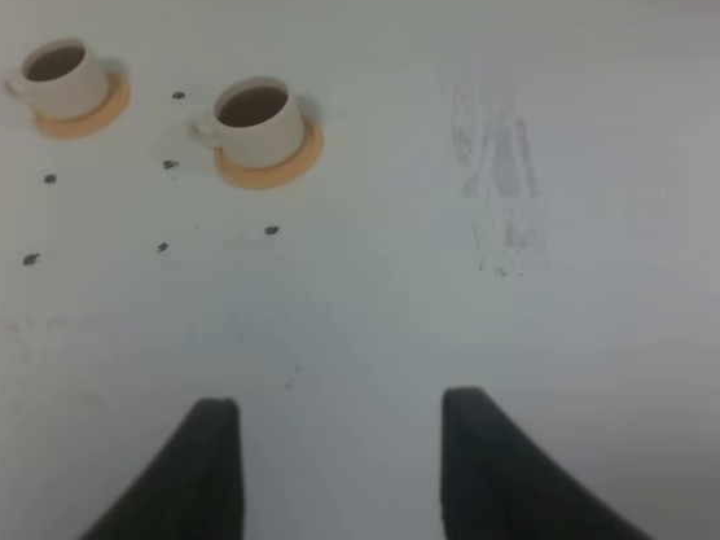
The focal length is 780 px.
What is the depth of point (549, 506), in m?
0.083
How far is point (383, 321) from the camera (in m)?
0.418
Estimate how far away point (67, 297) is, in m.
0.478
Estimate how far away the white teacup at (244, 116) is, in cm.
51.4
